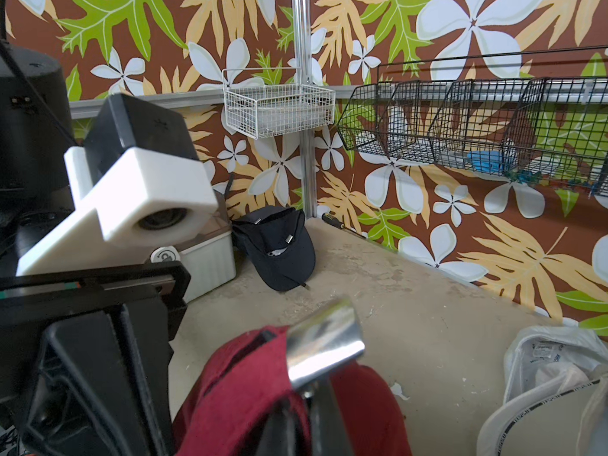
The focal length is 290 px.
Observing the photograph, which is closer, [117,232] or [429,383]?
[117,232]

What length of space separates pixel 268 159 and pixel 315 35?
35.6cm

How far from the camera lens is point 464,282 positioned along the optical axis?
69.6 cm

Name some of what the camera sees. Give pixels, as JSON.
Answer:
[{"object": "shiny metal buckle", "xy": [324, 346]}]

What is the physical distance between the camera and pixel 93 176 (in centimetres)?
10.7

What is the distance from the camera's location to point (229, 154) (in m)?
0.825

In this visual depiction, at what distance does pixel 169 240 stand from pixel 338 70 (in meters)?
0.815

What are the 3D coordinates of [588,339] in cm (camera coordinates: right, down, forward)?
(41.3, 15.0, 43.3)

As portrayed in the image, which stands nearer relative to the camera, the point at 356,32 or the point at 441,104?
the point at 441,104

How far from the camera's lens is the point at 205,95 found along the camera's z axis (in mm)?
711

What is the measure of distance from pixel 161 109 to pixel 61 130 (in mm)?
79

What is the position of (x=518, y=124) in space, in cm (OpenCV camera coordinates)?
(39.4, -17.8, 53.9)

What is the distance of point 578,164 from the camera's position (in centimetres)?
49.4

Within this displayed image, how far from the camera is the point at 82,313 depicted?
12.2 cm

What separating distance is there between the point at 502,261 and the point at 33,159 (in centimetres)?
76.1

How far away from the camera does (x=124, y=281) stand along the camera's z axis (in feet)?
0.496

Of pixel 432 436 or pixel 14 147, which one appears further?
pixel 432 436

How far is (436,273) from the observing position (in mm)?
716
